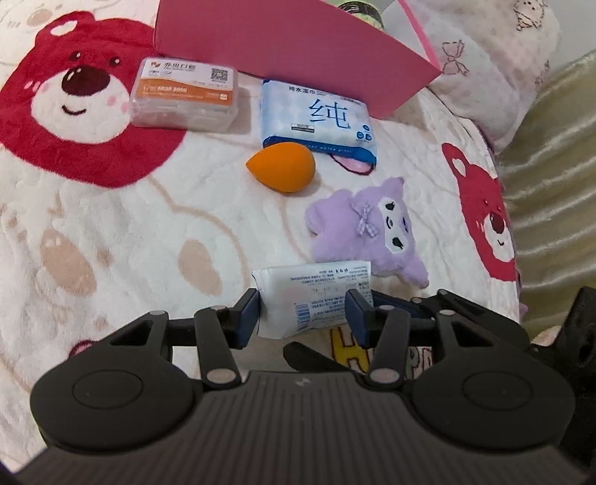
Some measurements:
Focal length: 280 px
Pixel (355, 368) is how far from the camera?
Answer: Approximately 19.5 cm.
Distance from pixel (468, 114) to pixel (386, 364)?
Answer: Approximately 53.4 cm.
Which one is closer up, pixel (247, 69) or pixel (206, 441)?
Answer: Pixel (206, 441).
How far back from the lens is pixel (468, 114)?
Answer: Approximately 42.8 cm.
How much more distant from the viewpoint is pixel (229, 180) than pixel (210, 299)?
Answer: Approximately 3.5 cm.
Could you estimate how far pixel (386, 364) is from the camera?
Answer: Approximately 6.5 cm.
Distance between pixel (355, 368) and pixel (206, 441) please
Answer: Approximately 18.0 cm.
